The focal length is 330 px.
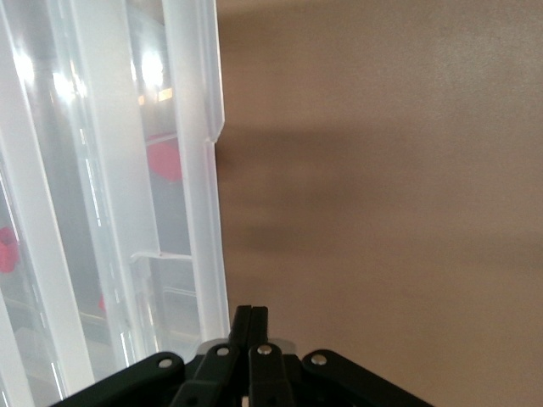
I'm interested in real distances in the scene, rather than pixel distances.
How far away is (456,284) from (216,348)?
24.7 cm

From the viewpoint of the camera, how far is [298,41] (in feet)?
0.877

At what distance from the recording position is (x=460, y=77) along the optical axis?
242 mm

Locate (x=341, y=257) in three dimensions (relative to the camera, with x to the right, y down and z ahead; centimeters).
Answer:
(6.4, 5.0, 31.1)

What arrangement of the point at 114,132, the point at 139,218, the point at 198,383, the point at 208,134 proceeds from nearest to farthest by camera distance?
1. the point at 198,383
2. the point at 208,134
3. the point at 114,132
4. the point at 139,218

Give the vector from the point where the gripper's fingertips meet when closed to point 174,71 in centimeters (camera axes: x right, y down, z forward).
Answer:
(-4.3, -13.2, 1.3)

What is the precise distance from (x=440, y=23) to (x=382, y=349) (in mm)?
291

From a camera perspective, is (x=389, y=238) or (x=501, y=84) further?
(x=389, y=238)

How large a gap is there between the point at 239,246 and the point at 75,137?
17.9cm

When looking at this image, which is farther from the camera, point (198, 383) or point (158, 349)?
point (158, 349)

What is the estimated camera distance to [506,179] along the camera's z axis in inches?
9.89

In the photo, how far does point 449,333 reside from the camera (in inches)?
11.82

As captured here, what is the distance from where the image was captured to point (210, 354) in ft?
0.380

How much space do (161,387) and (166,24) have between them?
17.0 cm

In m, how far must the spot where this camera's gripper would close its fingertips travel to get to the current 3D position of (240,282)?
0.192

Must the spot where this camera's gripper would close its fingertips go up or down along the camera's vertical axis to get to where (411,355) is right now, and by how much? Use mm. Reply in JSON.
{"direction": "down", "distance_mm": 87}

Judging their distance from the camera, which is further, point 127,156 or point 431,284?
point 431,284

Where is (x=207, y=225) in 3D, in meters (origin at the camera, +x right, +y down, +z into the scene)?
(-0.040, 0.013, 0.198)

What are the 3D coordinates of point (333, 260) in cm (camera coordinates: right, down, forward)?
(5.7, 5.3, 31.4)

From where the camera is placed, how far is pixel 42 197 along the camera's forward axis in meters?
0.218

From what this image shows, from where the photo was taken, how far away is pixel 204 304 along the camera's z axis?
0.209 m

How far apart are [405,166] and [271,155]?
117 millimetres

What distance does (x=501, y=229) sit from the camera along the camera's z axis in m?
0.263

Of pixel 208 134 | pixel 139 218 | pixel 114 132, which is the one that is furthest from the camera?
pixel 139 218

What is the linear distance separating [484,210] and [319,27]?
19.8cm

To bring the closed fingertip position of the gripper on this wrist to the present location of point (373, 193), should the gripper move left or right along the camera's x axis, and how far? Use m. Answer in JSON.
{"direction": "right", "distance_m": 0.098}

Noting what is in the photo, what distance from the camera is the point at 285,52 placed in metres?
0.272
